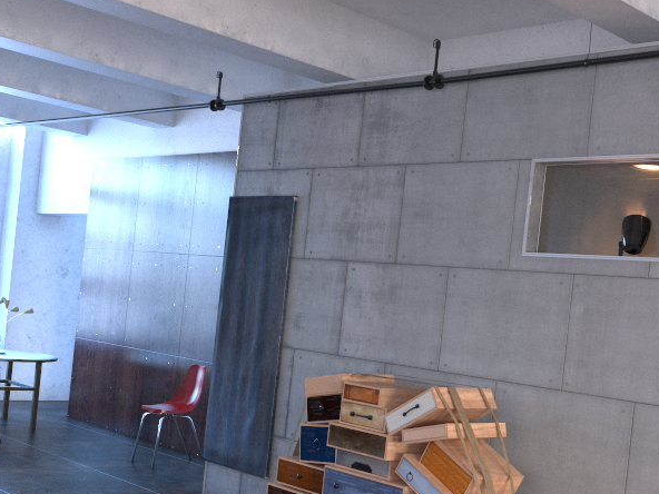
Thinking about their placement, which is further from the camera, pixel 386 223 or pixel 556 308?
pixel 386 223

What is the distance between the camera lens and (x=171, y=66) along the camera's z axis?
350 inches

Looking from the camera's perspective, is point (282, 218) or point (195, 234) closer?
point (282, 218)

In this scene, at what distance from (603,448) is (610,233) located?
1267 millimetres

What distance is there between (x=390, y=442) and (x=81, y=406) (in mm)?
7236

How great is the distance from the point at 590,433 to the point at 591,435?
0.05ft

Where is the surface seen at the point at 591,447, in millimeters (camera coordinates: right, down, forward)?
(1504, 1151, 5491)

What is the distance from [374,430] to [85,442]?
554 centimetres

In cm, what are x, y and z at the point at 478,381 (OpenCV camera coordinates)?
(95, 85, 619)

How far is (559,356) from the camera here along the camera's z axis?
226 inches

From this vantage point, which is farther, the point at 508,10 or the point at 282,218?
the point at 282,218

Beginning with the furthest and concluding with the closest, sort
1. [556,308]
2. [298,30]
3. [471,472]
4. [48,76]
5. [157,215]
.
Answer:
[157,215] > [48,76] > [298,30] > [556,308] > [471,472]

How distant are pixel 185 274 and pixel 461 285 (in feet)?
16.1

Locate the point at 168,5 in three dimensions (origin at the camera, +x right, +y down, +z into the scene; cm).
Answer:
(-104, -157, 674)

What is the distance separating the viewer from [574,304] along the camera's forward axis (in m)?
5.71

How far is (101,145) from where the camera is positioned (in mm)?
12409

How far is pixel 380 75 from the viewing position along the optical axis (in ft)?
26.2

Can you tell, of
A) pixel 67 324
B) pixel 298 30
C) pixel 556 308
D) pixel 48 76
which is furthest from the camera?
pixel 67 324

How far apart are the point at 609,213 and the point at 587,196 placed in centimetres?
20

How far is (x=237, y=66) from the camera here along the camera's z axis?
933 cm

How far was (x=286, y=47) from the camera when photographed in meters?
7.38

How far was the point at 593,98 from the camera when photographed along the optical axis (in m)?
5.80

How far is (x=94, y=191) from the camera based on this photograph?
12.4 m
